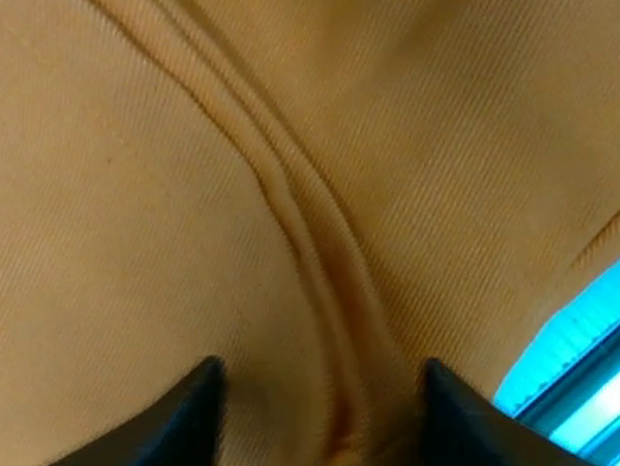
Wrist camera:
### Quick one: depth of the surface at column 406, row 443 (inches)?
It's roughly 5.9in from the lens.

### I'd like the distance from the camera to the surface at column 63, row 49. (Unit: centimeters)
Maybe 16.4cm.

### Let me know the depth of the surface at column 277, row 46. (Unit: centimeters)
It's roughly 16.1cm from the lens.

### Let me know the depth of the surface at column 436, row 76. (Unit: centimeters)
Roughly 14.9cm.

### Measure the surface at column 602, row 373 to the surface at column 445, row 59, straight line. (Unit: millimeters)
The distance is about 91mm.

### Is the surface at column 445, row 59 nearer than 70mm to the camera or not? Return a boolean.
False

